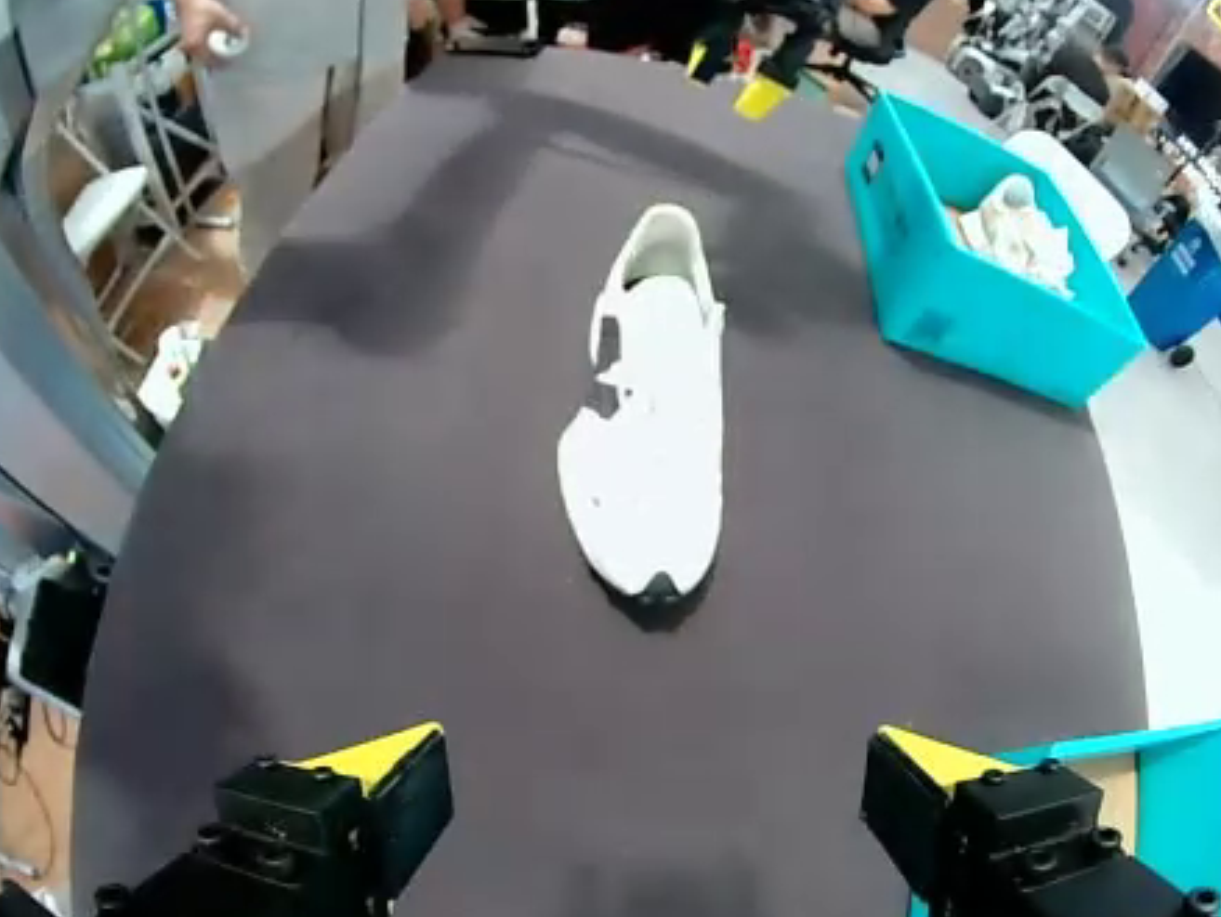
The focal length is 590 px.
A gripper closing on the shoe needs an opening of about 0.096 m.
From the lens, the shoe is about 0.358 m away.
